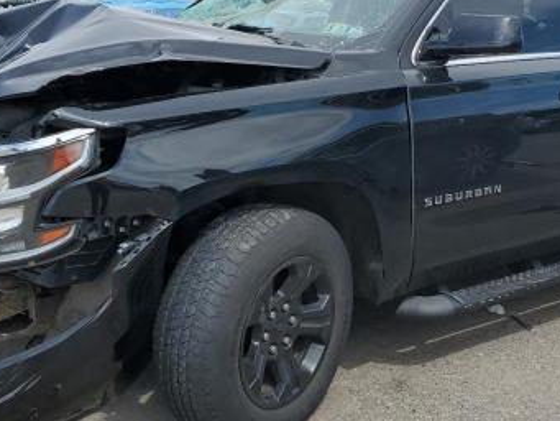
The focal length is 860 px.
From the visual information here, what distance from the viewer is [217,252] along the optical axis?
2902 millimetres

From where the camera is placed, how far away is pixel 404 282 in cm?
351

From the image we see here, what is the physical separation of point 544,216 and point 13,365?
7.77 ft

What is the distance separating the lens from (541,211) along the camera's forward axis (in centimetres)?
384

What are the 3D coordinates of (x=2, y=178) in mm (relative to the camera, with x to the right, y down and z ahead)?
(-855, -100, 2742)

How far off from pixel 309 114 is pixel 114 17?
2.77 feet

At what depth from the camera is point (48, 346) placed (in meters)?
2.72

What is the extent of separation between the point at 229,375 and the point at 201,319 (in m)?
0.22

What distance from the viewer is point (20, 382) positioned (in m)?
2.69

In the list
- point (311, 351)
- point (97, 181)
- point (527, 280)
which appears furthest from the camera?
point (527, 280)

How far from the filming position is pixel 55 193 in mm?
2672

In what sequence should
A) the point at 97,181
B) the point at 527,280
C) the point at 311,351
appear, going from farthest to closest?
the point at 527,280 > the point at 311,351 > the point at 97,181

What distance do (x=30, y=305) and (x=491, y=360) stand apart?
6.84 feet

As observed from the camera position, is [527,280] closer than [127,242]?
No

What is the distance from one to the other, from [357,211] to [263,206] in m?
0.42

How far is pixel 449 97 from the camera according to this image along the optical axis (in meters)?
3.41

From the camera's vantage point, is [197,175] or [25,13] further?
[25,13]

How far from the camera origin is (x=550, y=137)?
3761 millimetres

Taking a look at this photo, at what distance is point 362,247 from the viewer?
11.2 feet

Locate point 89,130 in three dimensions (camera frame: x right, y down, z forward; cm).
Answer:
(-58, -25, 271)

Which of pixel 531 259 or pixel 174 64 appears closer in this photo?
pixel 174 64

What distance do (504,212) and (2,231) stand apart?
2054 mm

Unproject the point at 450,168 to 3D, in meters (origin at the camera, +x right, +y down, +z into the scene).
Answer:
(0.69, -0.17, 3.43)
